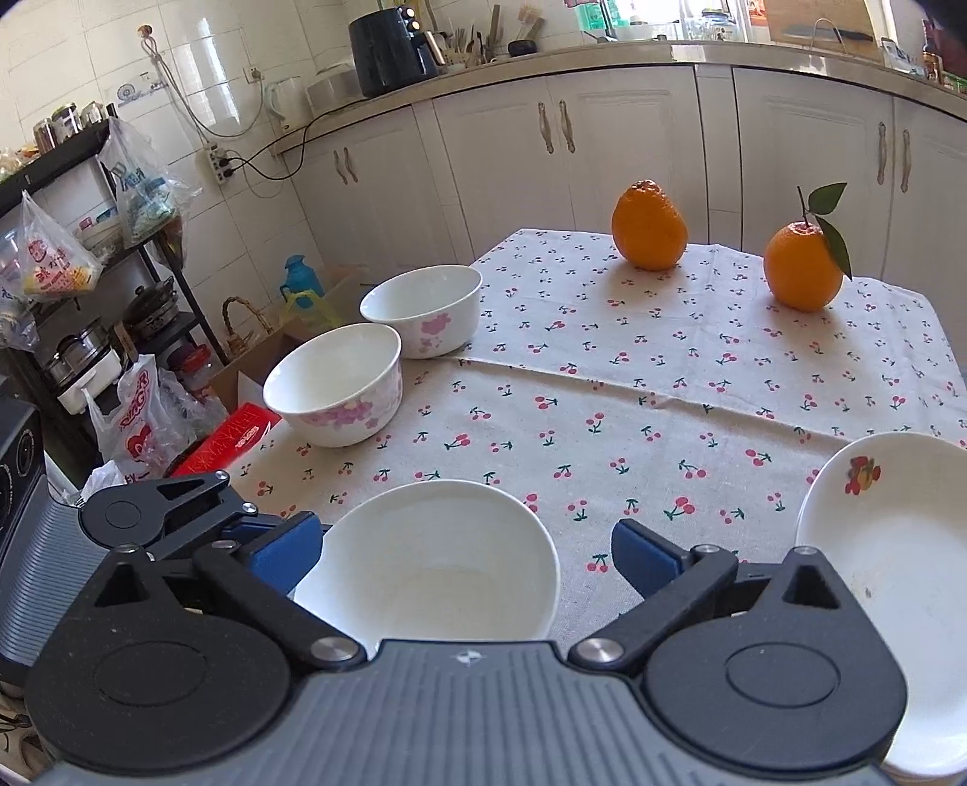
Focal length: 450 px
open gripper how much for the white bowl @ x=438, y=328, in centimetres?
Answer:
about 8.4 centimetres
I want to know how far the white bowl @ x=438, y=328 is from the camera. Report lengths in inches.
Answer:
about 13.9 inches
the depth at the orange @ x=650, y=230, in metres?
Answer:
about 0.396 metres
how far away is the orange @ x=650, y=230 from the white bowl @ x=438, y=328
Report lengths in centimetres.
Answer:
about 23.9 centimetres
